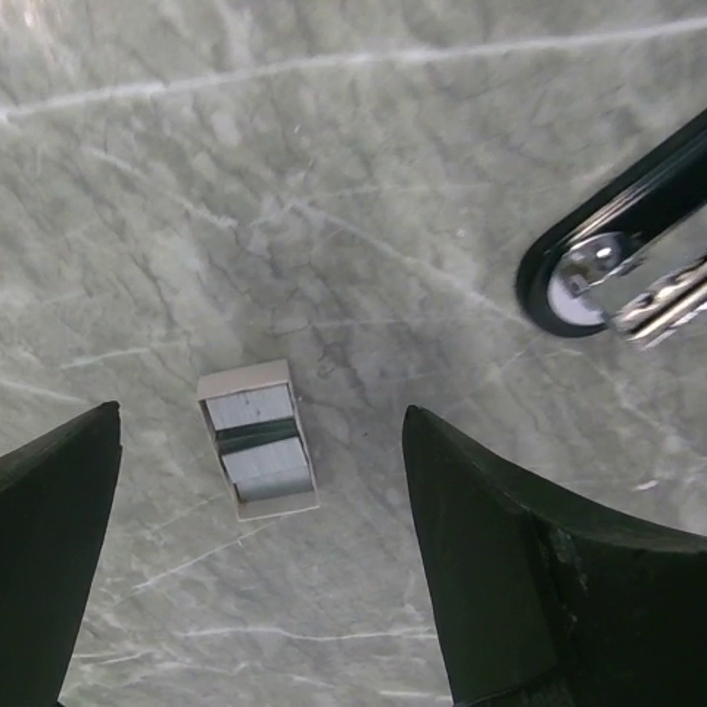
[request] How far forward until the jaws are level with the small box at (246,404)?
[reply] Around 0.022 m.
[request] How far must I translate sideways so my jaws align with the small box at (246,404)?
[reply] 0.005 m left.
